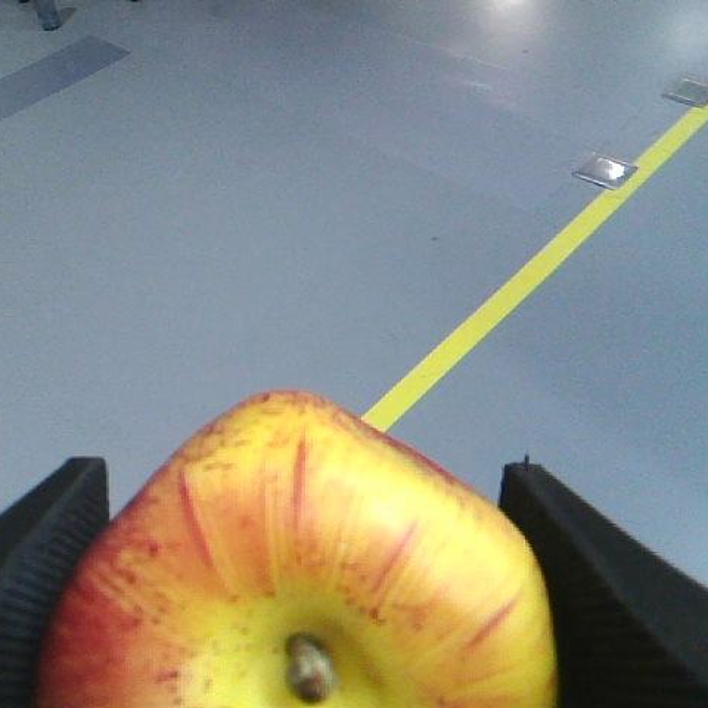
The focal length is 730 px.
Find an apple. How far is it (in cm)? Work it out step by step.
Pixel: (298, 561)
Edges: (89, 549), (528, 549)
Apparent size = 528 - 89 = 439 px
Real size ≈ 5.8 cm
Distance = focal length · real size / apparent size = 730 · 5.8 / 439 = 9.6 cm
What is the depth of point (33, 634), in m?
0.086
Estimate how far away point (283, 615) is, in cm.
9.0
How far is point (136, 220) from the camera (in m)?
1.906
